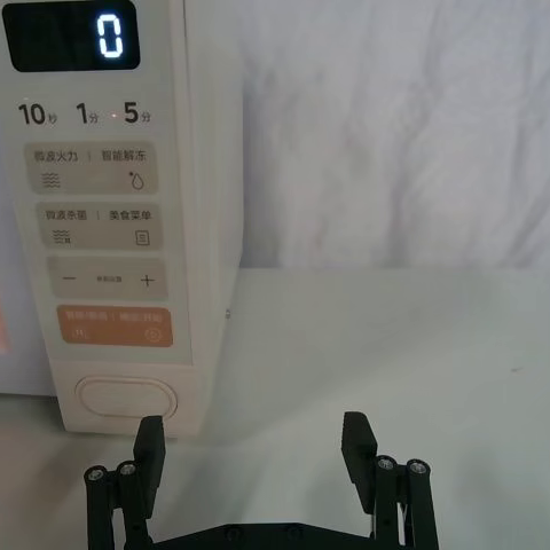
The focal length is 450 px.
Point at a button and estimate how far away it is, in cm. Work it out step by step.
Position in the image: (126, 399)
Edge pixels: (78, 397), (175, 397)
Apparent size = 175 - 78 = 97 px
True size ≈ 5.5 cm
Distance = focal length · true size / apparent size = 450 · 5.5 / 97 = 25.5 cm
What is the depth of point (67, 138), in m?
0.187
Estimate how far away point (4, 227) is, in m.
0.213
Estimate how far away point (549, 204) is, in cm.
51.4
